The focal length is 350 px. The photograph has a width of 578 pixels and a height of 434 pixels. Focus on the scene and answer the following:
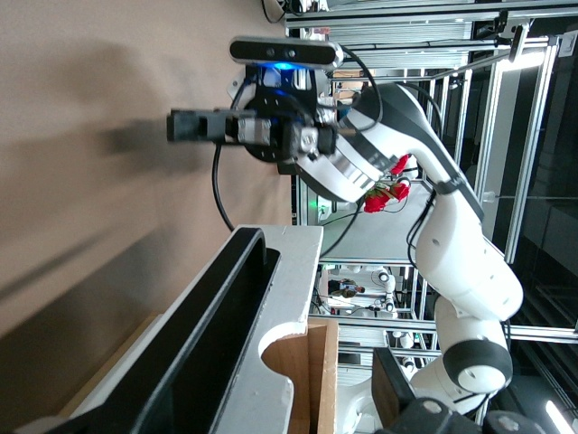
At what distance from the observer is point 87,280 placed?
0.290 m

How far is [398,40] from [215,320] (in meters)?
1.873

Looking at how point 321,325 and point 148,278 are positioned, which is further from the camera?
point 148,278

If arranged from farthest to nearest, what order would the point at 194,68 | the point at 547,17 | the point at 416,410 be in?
the point at 547,17 → the point at 194,68 → the point at 416,410

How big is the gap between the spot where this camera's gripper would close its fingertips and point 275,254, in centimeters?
10.9

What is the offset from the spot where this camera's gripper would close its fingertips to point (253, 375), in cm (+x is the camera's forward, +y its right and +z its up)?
(0.4, -0.8, -1.2)

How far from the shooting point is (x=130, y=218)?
0.348 meters

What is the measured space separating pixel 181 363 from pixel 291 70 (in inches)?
11.01

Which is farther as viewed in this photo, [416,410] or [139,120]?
[139,120]

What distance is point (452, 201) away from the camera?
0.490 m

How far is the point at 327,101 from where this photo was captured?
0.346 m

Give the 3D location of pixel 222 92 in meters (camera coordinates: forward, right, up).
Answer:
(0.602, -0.119, 0.221)

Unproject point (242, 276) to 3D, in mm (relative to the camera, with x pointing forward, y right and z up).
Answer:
(228, -32, -36)

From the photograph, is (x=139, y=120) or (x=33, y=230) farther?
(x=139, y=120)

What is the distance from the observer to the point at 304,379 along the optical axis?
15.01 inches

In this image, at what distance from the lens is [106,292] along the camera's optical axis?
31.4cm

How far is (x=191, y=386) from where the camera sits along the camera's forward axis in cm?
15.1

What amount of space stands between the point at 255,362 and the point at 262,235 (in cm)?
8.4

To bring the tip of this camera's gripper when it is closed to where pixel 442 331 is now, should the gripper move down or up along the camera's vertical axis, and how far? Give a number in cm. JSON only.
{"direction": "down", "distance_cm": 13.0}

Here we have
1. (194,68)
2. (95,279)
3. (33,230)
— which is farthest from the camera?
(194,68)

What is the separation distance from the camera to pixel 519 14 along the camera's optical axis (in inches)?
42.96

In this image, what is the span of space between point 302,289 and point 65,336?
192 mm

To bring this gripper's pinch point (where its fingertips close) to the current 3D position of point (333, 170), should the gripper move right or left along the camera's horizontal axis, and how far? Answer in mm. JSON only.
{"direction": "right", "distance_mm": 65}

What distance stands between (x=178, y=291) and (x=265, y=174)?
56.4cm

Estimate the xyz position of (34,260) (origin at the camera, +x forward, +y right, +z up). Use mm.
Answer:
(239, -177, -27)

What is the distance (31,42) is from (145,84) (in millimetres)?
140

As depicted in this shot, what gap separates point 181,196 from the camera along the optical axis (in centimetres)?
46.1
